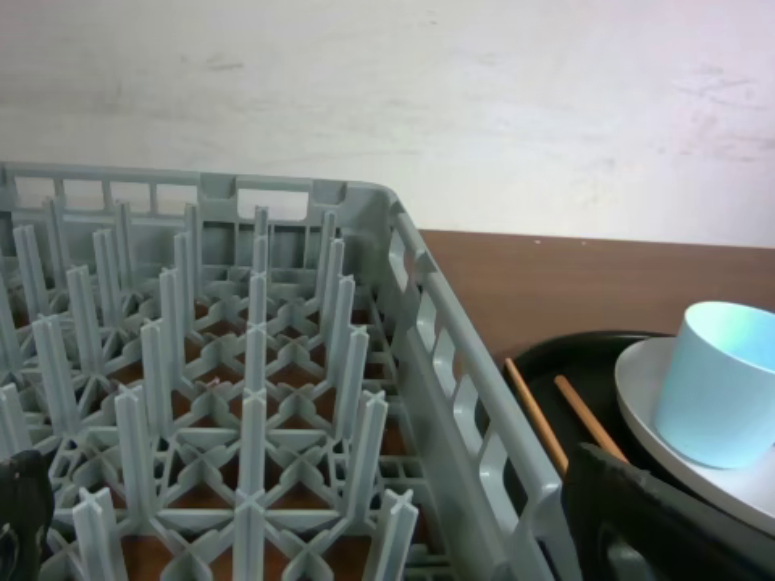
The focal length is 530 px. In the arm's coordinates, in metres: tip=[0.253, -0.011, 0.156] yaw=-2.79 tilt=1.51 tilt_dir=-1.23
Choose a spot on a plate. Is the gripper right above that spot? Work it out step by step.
Plate: pixel (770, 493)
Going straight down, the gripper lands: below the image
Offset right in the image ≈ 0.293 m
Offset up in the image ≈ 0.146 m
Image right, in the arm's axes = (cos(yaw), sin(yaw)) = (cos(-2.79), sin(-2.79)) = (-0.939, -0.344)
Image up, in the arm's axes = (-sin(yaw), cos(yaw)) = (0.344, -0.939)
Move = offset right × image right + offset up × image up = 0.293 × (-0.939, -0.344) + 0.146 × (0.344, -0.939) = (-0.225, -0.238) m
New position = tip + move = (0.253, -0.011) + (-0.225, -0.238) = (0.028, -0.249) m
Distance to move = √((-0.225)² + (-0.238)²) = 0.328 m
Lined up (within 0.02 m)? 0.328 ≥ 0.02, so no
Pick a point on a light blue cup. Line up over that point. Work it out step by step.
Light blue cup: pixel (746, 378)
Going straight down, the gripper lands: below the image
Offset right in the image ≈ 0.249 m
Offset up in the image ≈ 0.158 m
Image right, in the arm's axes = (cos(yaw), sin(yaw)) = (cos(-2.79), sin(-2.79)) = (-0.939, -0.344)
Image up, in the arm's axes = (-sin(yaw), cos(yaw)) = (0.344, -0.939)
Move = offset right × image right + offset up × image up = 0.249 × (-0.939, -0.344) + 0.158 × (0.344, -0.939) = (-0.179, -0.234) m
New position = tip + move = (0.253, -0.011) + (-0.179, -0.234) = (0.074, -0.245) m
Distance to move = √((-0.179)² + (-0.234)²) = 0.295 m
Lined up already (within 0.02 m)? 0.295 ≥ 0.02, so no
